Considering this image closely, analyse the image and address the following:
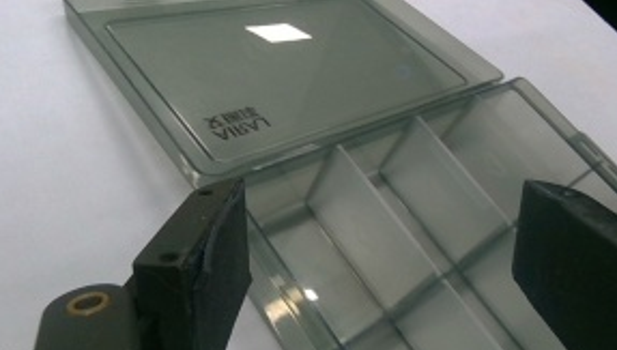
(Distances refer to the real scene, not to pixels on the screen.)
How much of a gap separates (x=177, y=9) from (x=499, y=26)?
0.26 m

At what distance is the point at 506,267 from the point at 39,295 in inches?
7.01

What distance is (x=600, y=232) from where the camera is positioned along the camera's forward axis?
62mm

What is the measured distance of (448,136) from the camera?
258mm

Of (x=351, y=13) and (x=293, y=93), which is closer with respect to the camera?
(x=293, y=93)

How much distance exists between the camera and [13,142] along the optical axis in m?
0.19

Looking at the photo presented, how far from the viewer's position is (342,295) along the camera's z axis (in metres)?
0.19

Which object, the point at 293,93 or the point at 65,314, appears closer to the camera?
the point at 65,314

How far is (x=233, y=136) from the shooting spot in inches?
8.56

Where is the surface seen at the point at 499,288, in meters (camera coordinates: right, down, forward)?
(0.086, 0.051, 0.201)

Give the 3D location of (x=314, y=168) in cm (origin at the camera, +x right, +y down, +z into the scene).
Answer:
(0.3, -0.2, 18.9)

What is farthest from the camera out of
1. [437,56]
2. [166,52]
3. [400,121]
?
[437,56]

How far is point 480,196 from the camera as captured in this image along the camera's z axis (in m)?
0.20

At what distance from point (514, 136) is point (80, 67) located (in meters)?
0.21

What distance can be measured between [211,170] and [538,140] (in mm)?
173

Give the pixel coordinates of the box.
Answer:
(439, 271)

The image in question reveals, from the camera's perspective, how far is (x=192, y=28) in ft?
0.85

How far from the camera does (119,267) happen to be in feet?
0.56
